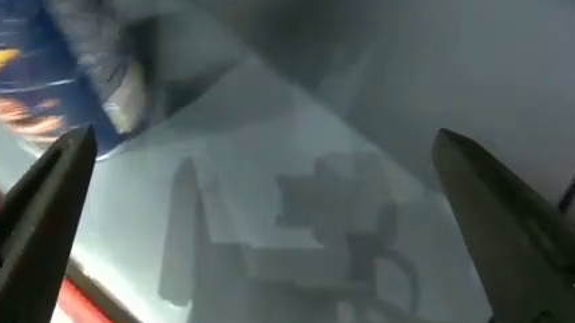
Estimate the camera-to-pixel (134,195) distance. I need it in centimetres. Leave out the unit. 20.7
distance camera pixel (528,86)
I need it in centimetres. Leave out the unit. 27.2
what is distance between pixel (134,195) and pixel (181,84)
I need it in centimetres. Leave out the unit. 6.5
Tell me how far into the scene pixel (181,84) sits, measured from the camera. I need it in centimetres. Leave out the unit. 23.0
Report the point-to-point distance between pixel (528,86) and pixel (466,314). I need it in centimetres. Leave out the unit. 14.0
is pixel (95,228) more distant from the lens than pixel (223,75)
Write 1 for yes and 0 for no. 0
